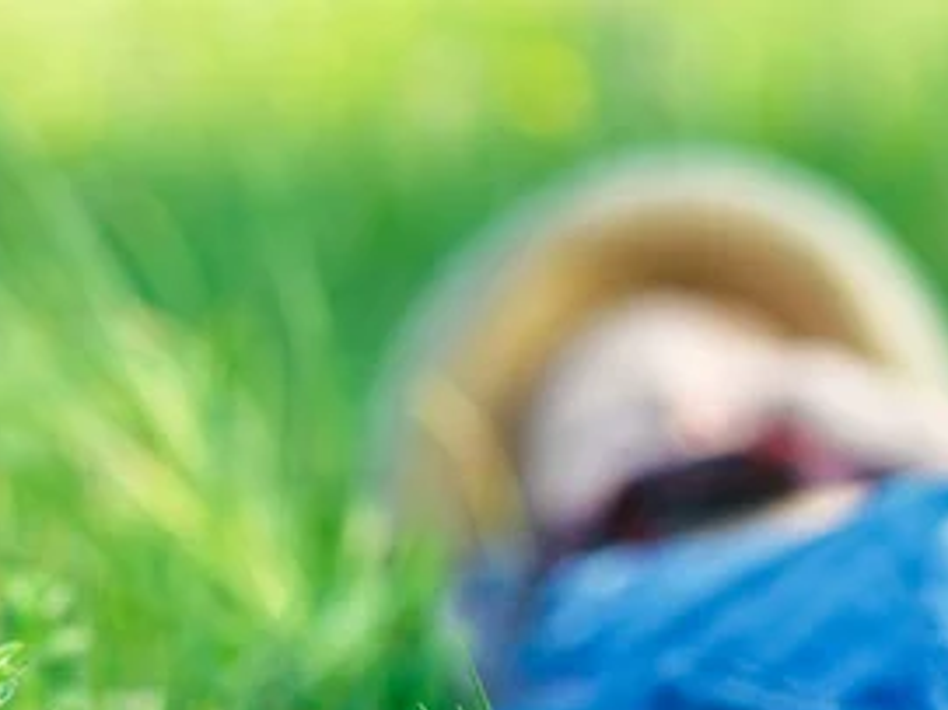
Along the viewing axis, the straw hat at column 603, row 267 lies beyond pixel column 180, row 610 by 0.4 m.
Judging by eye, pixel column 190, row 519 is 1.4 m from the camera.
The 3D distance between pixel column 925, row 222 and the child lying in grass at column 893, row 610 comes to 0.9 m.
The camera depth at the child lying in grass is 1.1 m.
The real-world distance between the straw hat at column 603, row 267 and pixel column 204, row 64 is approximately 0.7 m.
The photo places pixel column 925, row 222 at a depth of 2.0 m.
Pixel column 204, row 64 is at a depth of 2.2 m.
